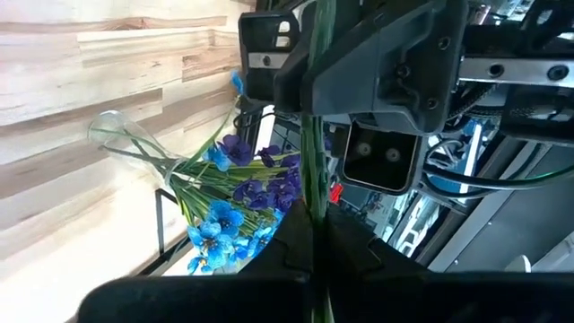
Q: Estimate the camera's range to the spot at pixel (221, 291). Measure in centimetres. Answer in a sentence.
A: Measured from the camera, the spot at pixel (221, 291) is 3 cm away.
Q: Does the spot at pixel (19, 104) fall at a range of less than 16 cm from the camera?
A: No.
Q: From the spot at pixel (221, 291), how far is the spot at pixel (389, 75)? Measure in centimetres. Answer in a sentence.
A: The spot at pixel (389, 75) lies at a distance from the spot at pixel (221, 291) of about 10 cm.
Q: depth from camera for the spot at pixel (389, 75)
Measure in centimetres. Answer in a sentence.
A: The distance between the lens and the spot at pixel (389, 75) is 11 cm.
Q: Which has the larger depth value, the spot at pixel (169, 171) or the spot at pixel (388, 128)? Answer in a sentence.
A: Comparing how far the spot at pixel (169, 171) and the spot at pixel (388, 128) are from the camera, the farther is the spot at pixel (169, 171).
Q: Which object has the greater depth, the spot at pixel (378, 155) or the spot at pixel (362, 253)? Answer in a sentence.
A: Of the spot at pixel (378, 155) and the spot at pixel (362, 253), the one farther from the camera is the spot at pixel (378, 155).
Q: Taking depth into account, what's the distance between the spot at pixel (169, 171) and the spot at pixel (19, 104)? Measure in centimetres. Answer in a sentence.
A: Measured in 3D, the distance from the spot at pixel (169, 171) to the spot at pixel (19, 104) is 16 cm.
